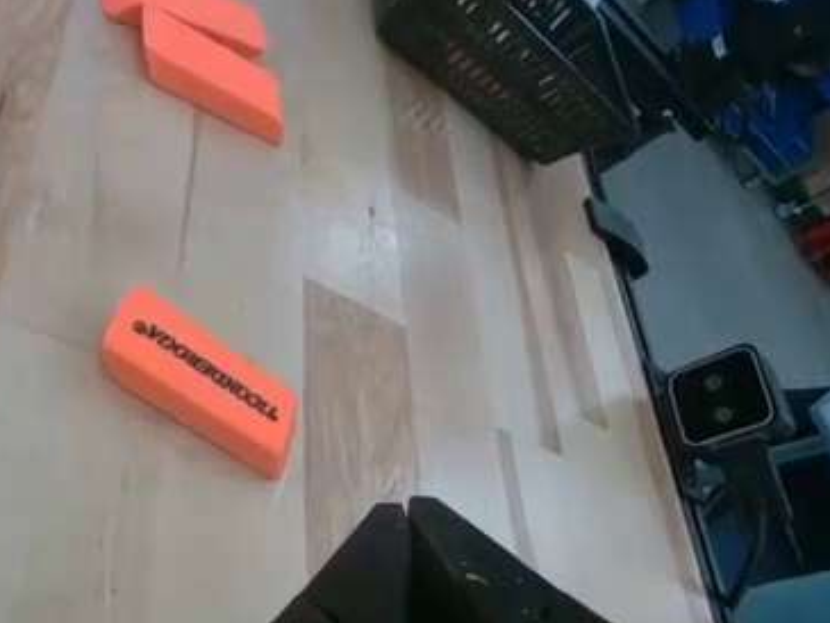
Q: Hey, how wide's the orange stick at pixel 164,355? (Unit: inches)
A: 0.9 inches
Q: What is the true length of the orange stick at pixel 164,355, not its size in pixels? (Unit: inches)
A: 2.1 inches
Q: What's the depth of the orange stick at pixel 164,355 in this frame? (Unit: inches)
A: 6.9 inches
